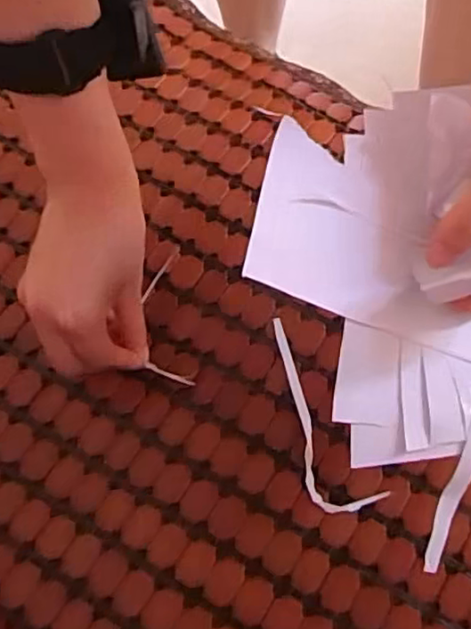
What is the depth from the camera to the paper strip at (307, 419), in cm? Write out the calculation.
Edges: (273, 318), (388, 497)
True span across the line of sight: about 12.6 cm
Apparent span = sqrt((388 - 273)^2 + (497 - 318)^2) = 213 px
Focal length: about 620 px
Depth = focal length * true span / apparent span = 620 * 12.6 / 213 = 36.7 cm
